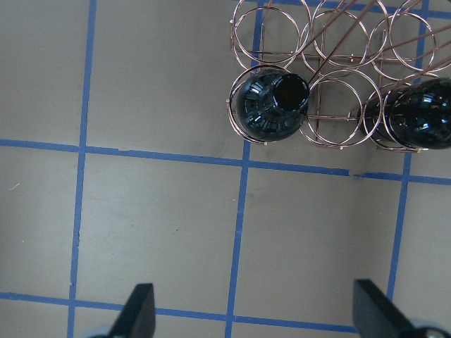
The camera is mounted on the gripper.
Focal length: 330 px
Q: How far must the jaws travel forward to reach the level of the wine bottle at pixel (x=273, y=98), in inches?
A: 3.0 inches
Q: Sideways, where's the wine bottle at pixel (x=273, y=98) compared to the fingertips, in inches?
A: 0.8 inches right
Q: What is the up/down distance the TCP must travel in the tool frame to align with the wine bottle at pixel (x=273, y=98), in inches?
A: 4.0 inches up
